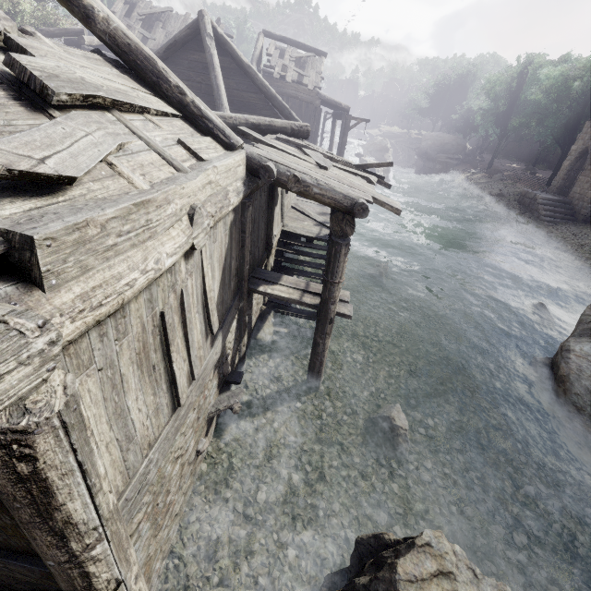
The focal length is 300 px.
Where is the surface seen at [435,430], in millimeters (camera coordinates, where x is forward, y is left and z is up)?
(7961, -3769, -3645)

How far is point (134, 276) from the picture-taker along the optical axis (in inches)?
101

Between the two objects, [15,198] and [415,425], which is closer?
[15,198]

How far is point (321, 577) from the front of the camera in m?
5.09

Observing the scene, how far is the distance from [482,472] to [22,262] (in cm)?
939

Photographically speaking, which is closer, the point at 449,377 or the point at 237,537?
the point at 237,537

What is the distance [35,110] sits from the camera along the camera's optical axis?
2637 mm

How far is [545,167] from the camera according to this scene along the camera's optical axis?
4688 centimetres

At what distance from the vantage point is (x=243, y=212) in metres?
5.88

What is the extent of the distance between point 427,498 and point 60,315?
7.69 m

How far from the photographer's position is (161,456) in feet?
12.6

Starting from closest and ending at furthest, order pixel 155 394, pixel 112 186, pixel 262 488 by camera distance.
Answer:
pixel 112 186 < pixel 155 394 < pixel 262 488

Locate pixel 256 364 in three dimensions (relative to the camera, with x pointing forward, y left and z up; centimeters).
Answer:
(858, 114, -200)

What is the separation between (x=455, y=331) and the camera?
11.9 m

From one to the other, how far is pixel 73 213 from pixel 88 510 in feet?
7.22

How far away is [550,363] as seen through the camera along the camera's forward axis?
965cm

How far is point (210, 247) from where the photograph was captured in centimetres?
456

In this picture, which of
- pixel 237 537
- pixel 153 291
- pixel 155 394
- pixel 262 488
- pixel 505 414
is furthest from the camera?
pixel 505 414

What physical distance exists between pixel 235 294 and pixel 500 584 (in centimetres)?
652

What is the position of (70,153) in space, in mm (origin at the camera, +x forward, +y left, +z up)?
(2346, 1785, 1125)

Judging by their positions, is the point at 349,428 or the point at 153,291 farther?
the point at 349,428

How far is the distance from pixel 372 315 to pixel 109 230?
34.8ft

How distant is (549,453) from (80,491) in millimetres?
10442
